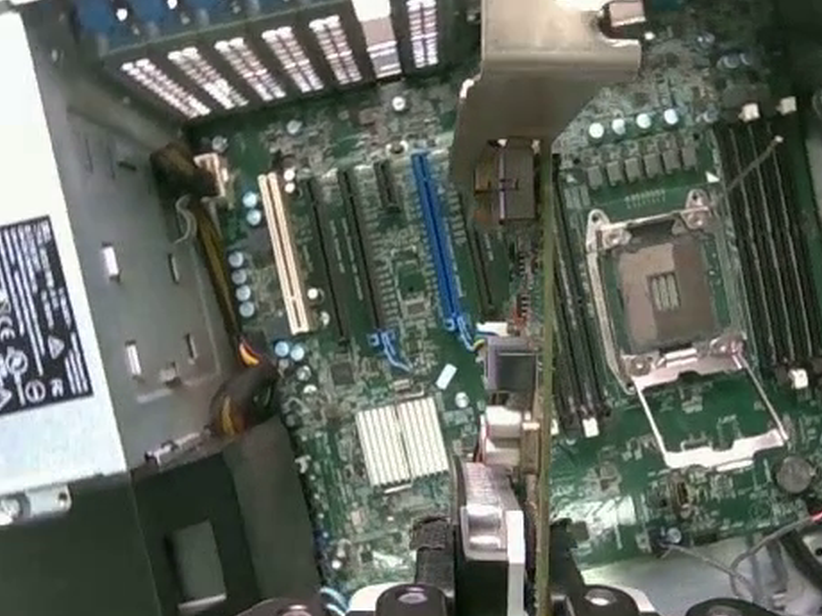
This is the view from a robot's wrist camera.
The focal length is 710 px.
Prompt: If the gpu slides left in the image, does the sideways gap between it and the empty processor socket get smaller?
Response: no

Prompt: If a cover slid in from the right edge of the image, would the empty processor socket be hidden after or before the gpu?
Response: before

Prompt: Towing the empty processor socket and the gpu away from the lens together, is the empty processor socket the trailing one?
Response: no

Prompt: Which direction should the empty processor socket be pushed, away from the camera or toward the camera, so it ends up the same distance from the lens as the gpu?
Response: toward the camera

